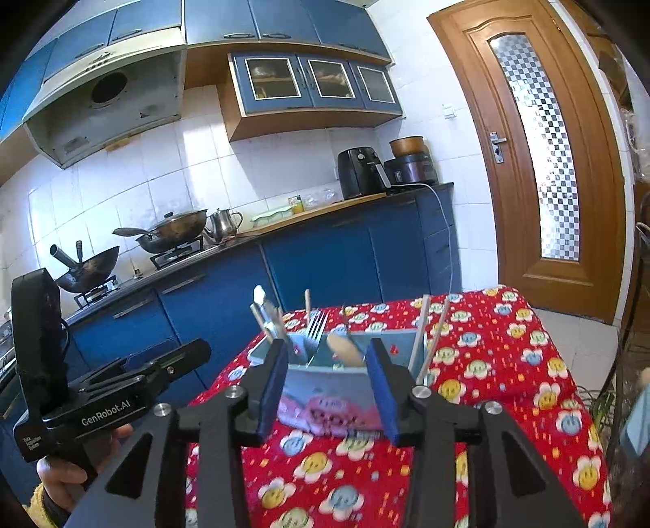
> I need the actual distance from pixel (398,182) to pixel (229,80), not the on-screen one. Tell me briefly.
1.126 m
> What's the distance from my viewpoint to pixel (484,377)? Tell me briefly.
0.255 m or so.
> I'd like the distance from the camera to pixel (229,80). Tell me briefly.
0.844 m or so.
